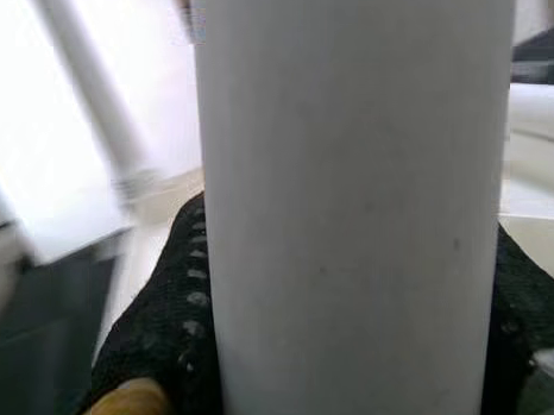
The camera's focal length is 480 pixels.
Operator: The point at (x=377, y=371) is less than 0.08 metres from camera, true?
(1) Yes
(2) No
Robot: 1
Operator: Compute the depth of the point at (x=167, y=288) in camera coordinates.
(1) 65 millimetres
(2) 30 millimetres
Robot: 1
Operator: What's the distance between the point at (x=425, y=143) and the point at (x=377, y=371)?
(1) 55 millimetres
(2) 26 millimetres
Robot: 2
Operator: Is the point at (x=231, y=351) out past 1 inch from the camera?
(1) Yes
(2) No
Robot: 1
